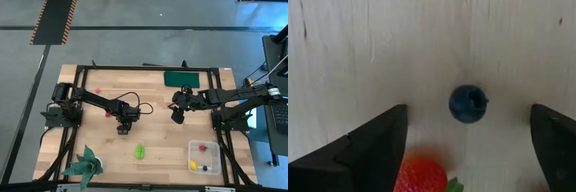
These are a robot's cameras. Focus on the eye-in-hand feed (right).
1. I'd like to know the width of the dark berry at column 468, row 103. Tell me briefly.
I'd put it at 15 mm.
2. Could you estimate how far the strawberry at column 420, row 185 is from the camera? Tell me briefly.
The camera is 101 mm from the strawberry at column 420, row 185.
